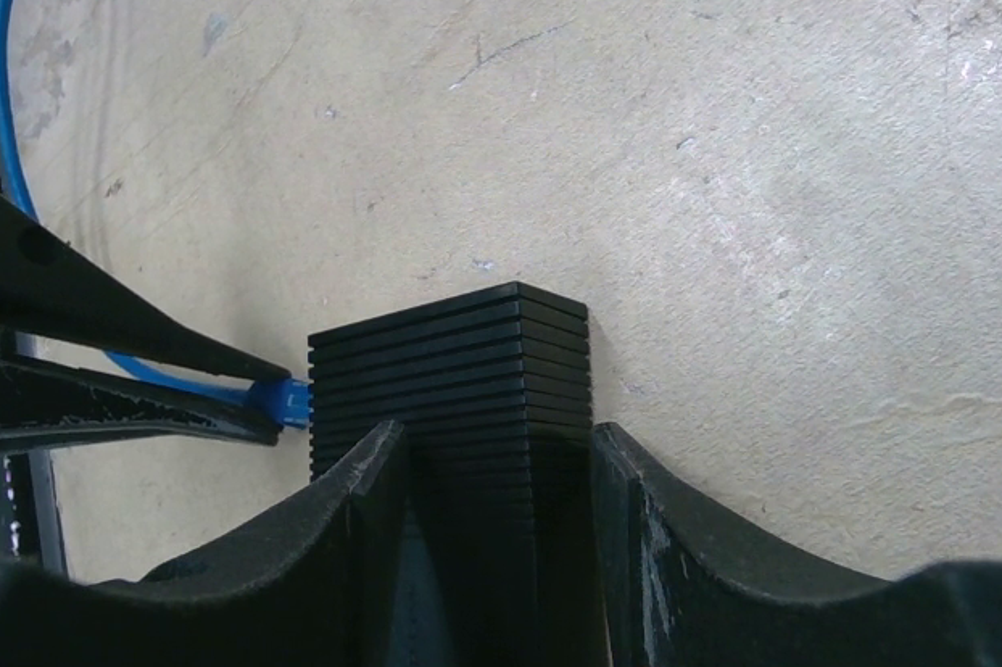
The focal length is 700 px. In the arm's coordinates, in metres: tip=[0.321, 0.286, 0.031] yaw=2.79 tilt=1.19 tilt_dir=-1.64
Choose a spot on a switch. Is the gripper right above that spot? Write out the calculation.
Switch: at (456, 361)
Where the gripper would land: (498, 486)
Gap right in the picture: about -0.003 m
Gap up in the picture: about 0.025 m
Picture right, in the arm's axes = (cos(yaw), sin(yaw)) = (cos(2.79), sin(2.79)) = (-0.939, 0.344)
Picture up, in the arm's axes = (-sin(yaw), cos(yaw)) = (-0.344, -0.939)
Move = gap right * picture right + gap up * picture up = -0.003 * (-0.939, 0.344) + 0.025 * (-0.344, -0.939) = (-0.006, -0.025) m
Goal = tip + move = (0.321, 0.286) + (-0.006, -0.025) = (0.315, 0.261) m
Distance to move = sqrt((-0.006)^2 + (-0.025)^2) = 0.026 m
Lined up (within 0.02 m)? 0.026 >= 0.02, so no
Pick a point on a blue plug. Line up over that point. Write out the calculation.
Blue plug: at (282, 398)
Where the gripper would land: (498, 486)
Gap right in the picture: about -0.074 m
Gap up in the picture: about 0.028 m
Picture right, in the arm's axes = (cos(yaw), sin(yaw)) = (cos(2.79), sin(2.79)) = (-0.939, 0.344)
Picture up, in the arm's axes = (-sin(yaw), cos(yaw)) = (-0.344, -0.939)
Move = gap right * picture right + gap up * picture up = -0.074 * (-0.939, 0.344) + 0.028 * (-0.344, -0.939) = (0.060, -0.052) m
Goal = tip + move = (0.321, 0.286) + (0.060, -0.052) = (0.381, 0.234) m
Distance to move = sqrt(0.060^2 + (-0.052)^2) = 0.079 m
Lined up before the move (within 0.02 m)? 0.079 >= 0.02, so no
